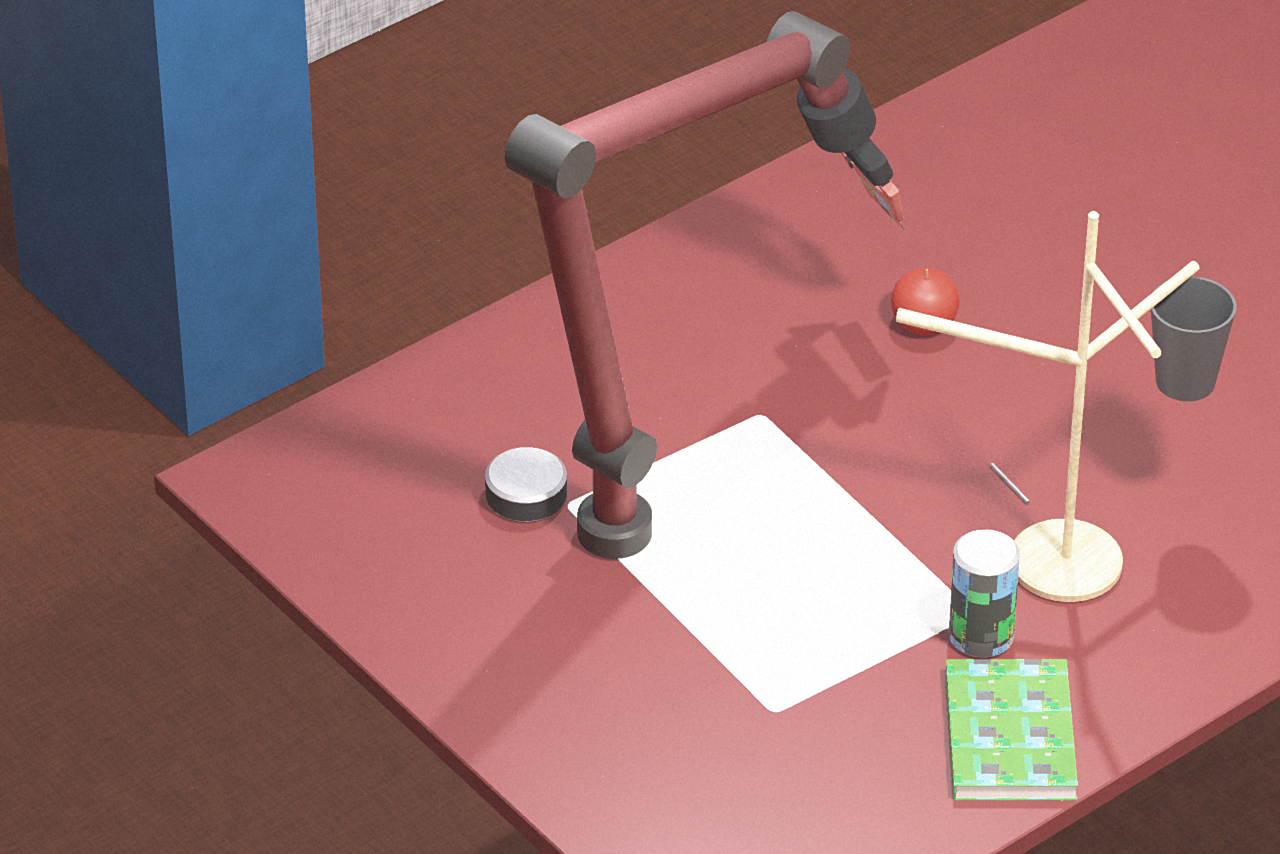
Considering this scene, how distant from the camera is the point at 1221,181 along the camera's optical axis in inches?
218.97

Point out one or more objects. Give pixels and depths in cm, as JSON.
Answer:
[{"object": "card", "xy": [876, 195], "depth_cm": 526.6}, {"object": "book", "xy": [1010, 730], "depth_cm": 489.0}]

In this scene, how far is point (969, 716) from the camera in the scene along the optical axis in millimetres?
4904

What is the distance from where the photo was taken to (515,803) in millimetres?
4843

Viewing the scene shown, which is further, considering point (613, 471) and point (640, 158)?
point (640, 158)

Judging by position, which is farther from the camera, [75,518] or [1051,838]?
[75,518]

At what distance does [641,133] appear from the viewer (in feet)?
15.70

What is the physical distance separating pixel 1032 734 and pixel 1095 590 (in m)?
0.23

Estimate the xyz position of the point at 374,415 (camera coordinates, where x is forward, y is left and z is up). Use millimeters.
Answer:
(5267, 282, 12)

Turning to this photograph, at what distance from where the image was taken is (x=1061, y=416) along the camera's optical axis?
526.6 cm

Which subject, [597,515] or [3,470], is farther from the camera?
[3,470]

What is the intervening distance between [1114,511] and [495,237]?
1777 millimetres

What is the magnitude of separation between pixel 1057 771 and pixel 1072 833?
1.09 m

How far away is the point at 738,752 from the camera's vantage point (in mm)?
4895

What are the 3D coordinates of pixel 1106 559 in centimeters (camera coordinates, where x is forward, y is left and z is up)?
(508.2, -47.8, -13.6)

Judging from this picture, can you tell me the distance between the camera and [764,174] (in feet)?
18.27

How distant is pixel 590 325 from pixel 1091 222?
1.639 feet

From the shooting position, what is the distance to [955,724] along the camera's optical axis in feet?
16.06
